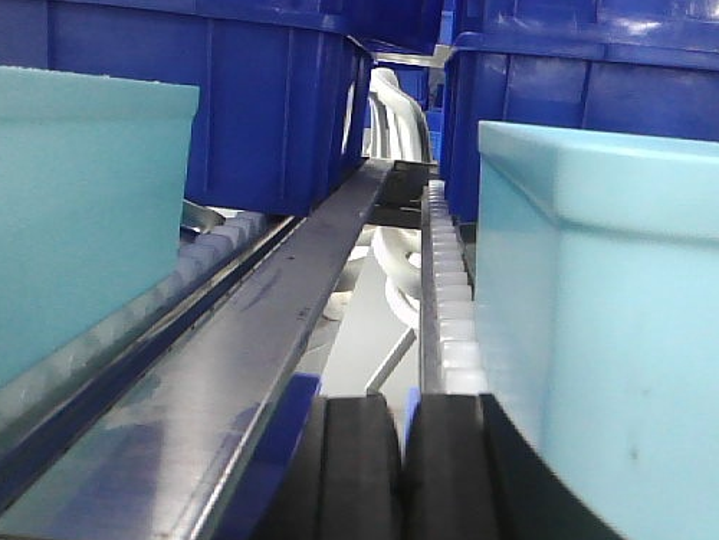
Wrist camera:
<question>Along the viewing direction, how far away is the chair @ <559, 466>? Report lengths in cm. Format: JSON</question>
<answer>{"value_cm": null}</answer>
